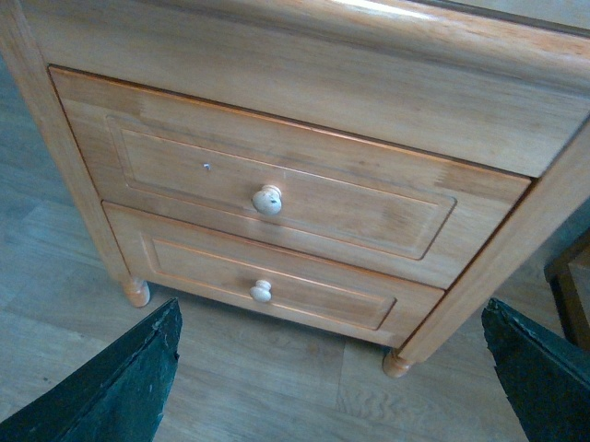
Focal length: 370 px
- camera to point 502,198 distance pls
Measure in mm. Roughly is fine. Just the number.
= 272
- i need the depth for point 43,27
Measure in mm. Roughly is fine. Just the number.
= 256
- From this vantage point, how far off is point 522,37? Measure in mm. Roughly is fine. Just the number.
= 189
- please estimate depth for point 453,281
Measure in mm. Roughly is fine. Just the number.
= 353
- Depth check: is point 68,337 in front of point 505,69 from the camera's point of view?
= no
- distance from camera to point 385,159? Measure in mm. Roughly is fine. Just the number.
= 272
